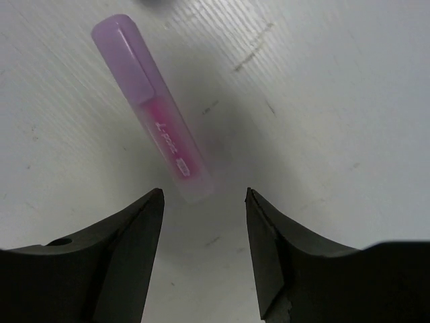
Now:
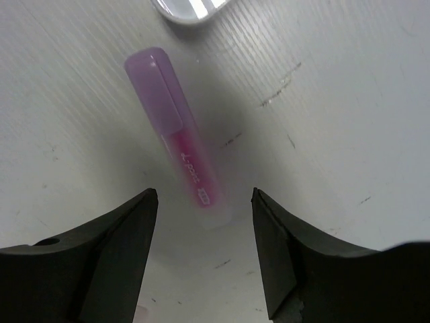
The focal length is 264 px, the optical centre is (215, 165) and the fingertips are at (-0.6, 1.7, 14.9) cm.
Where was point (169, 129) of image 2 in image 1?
[141, 97]
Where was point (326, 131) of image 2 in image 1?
[306, 95]
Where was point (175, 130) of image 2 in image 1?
[147, 98]
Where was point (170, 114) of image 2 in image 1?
[141, 82]
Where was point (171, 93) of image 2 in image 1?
[139, 59]
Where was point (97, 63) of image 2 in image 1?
[66, 35]
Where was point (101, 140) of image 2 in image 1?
[84, 121]
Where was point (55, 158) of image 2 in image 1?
[35, 138]
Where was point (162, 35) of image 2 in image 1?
[128, 3]
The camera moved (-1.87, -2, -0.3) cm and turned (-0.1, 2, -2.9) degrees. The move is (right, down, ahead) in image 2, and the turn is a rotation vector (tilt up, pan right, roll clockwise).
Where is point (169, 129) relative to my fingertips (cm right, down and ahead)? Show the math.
In image 1: (141, 97)
Lens distortion: small
With the camera's turn undone = (141, 97) rotated by (0.1, -2, 2.9) degrees = (135, 92)
Parallax in y = 92 − 129 = -37 px
Pixels from centre = 92 − 165 = -73 px
Depth = (focal length × move down − pixels from centre × move ahead) ÷ parallax = (264 × (-2) − (-73) × (-0.3)) ÷ (-37) = (-528 − 21.9) ÷ (-37) = -549.9 ÷ (-37) = 14.9 cm
Right of the camera = (x − centre x) × depth ÷ focal length = (169 − 215) × 14.9 ÷ 264 = -2.6 cm
Down from the camera = (y − centre y) × depth ÷ focal length = (129 − 165) × 14.9 ÷ 264 = -2.0 cm
From the fingertips = (right, down, depth) − fingertips = (-2.6, -2.0, 14.9) − (-0.6, 1.7, 14.9) = (-2.0, -3.7, 0.0) cm
Between the fingers? no
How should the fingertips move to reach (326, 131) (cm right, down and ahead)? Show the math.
In image 1: (306, 95)
Lens distortion: small
With the camera's turn undone = (306, 95) rotated by (0.1, -2, 2.9) degrees = (299, 100)
Parallax in y = 100 − 131 = -31 px
Pixels from centre = 100 − 165 = -65 px
Depth = (focal length × move down − pixels from centre × move ahead) ÷ parallax = (264 × (-2) − (-65) × (-0.3)) ÷ (-31) = (-528 − 19.5) ÷ (-31) = -547.5 ÷ (-31) = 17.7 cm
Right of the camera = (x − centre x) × depth ÷ focal length = (326 − 215) × 17.7 ÷ 264 = 7.4 cm
Down from the camera = (y − centre y) × depth ÷ focal length = (131 − 165) × 17.7 ÷ 264 = -2.3 cm
From the fingertips = (right, down, depth) − fingertips = (7.4, -2.3, 17.7) − (-0.6, 1.7, 14.9) = (8.0, -4.0, 2.8) cm
Between the fingers? no
